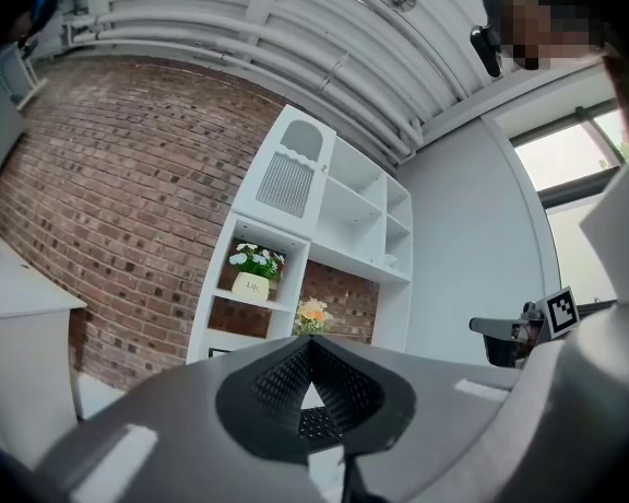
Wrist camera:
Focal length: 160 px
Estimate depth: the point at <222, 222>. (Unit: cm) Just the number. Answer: 74.7
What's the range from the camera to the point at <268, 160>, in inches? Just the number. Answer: 22.3
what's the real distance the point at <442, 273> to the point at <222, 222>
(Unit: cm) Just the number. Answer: 131.3
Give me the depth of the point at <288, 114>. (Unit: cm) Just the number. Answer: 66.2
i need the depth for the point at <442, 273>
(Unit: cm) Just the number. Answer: 89.1
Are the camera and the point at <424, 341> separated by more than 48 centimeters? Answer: yes
